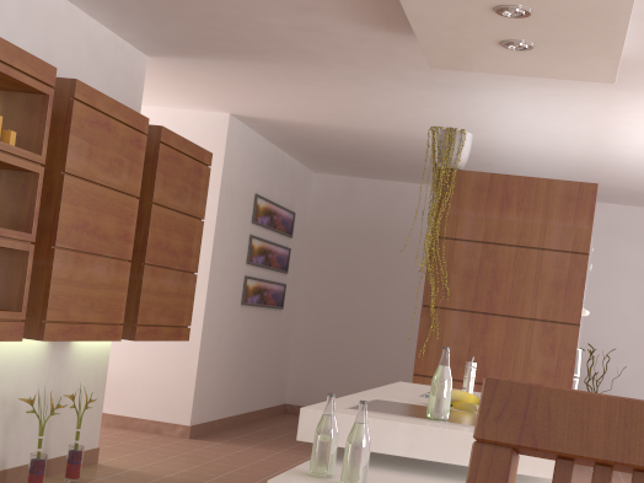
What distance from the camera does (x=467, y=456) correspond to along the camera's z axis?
3.15 meters

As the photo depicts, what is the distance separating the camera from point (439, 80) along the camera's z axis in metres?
6.34

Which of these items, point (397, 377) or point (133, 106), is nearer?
point (133, 106)

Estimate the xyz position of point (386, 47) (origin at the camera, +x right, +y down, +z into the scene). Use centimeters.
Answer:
(34, -101, 574)

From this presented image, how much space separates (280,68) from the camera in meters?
6.58

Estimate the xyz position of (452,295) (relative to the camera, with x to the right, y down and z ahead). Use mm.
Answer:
(749, 310, 6213)

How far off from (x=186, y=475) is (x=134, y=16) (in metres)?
2.71

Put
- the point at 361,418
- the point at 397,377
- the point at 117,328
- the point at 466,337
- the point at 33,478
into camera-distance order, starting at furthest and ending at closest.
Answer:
the point at 397,377, the point at 466,337, the point at 117,328, the point at 33,478, the point at 361,418

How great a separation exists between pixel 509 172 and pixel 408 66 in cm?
363

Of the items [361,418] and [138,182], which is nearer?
[361,418]

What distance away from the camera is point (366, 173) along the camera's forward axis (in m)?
10.9

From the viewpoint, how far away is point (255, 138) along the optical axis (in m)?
9.12

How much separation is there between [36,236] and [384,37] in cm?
197

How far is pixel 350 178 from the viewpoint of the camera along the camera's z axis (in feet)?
36.9

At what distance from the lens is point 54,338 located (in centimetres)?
506

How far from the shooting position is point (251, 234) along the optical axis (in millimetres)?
9309

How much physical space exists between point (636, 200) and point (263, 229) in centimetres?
353

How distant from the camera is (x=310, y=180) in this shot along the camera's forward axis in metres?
11.2

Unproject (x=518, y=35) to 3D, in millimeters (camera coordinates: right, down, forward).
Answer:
(829, -870, 4656)

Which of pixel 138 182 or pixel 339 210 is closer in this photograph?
pixel 138 182

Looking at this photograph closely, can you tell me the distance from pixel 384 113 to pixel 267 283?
285 centimetres

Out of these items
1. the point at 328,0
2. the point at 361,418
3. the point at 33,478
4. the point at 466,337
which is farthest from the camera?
the point at 466,337

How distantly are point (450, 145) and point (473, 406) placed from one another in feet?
8.51
